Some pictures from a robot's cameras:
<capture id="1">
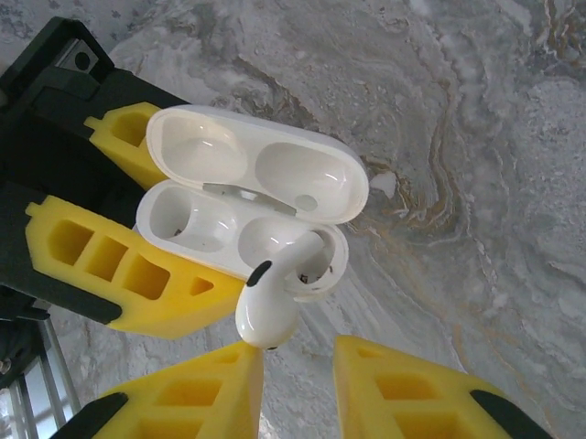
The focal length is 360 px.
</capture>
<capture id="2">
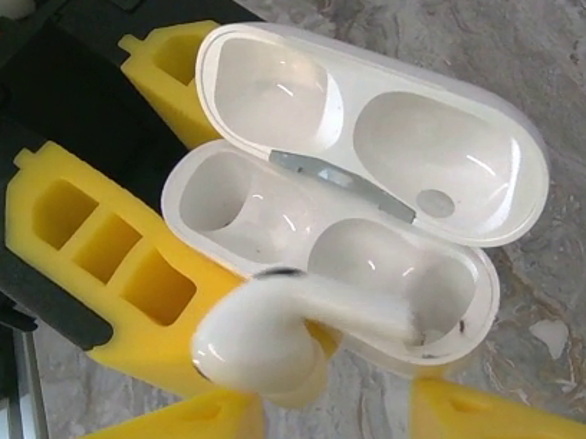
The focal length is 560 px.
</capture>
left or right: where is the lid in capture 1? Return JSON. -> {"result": "left"}
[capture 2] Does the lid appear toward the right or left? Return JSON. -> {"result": "right"}
